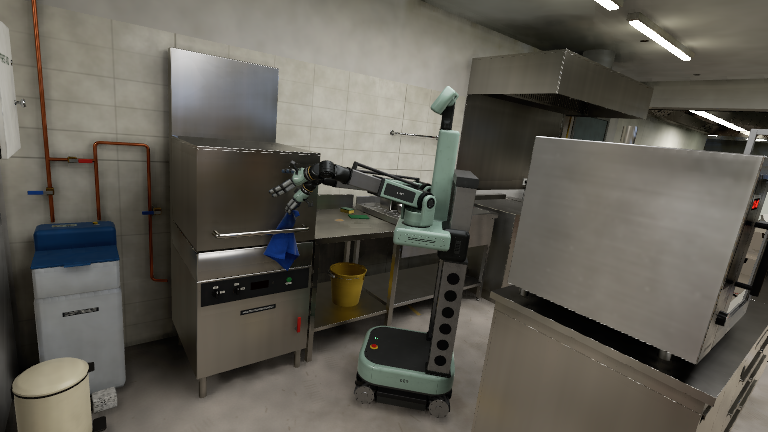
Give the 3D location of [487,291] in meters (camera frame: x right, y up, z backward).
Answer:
(1.031, -0.752, -3.759)

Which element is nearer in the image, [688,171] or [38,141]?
[688,171]

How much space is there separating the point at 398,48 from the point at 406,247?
5.460 ft

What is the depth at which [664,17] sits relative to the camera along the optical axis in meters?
2.952

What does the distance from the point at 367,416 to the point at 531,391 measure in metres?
0.950

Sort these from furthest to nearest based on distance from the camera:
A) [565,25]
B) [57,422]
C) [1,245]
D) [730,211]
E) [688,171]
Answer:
[565,25]
[1,245]
[57,422]
[688,171]
[730,211]

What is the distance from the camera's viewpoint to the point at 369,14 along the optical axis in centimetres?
292.1

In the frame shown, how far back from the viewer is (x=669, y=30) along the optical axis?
3.230 meters

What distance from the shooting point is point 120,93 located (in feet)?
6.911

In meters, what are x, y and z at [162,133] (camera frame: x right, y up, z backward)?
(-1.335, 0.497, -2.274)

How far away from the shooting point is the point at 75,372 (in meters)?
1.630

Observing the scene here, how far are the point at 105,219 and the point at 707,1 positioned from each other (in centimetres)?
413.3

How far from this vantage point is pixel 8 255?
1986 millimetres

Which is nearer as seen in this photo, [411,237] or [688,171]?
[688,171]

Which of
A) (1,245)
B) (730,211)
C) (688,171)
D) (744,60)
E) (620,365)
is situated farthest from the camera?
(744,60)

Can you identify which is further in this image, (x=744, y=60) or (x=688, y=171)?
(x=744, y=60)

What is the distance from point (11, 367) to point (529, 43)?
4921 mm

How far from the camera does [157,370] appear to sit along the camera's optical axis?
2249 millimetres

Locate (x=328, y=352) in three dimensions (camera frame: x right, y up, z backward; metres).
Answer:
(-0.385, -0.946, -2.616)

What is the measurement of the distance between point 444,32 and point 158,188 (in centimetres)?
267.9

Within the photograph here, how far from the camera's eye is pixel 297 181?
62.54 inches

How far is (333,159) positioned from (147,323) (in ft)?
5.654

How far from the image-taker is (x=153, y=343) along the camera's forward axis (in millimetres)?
2500
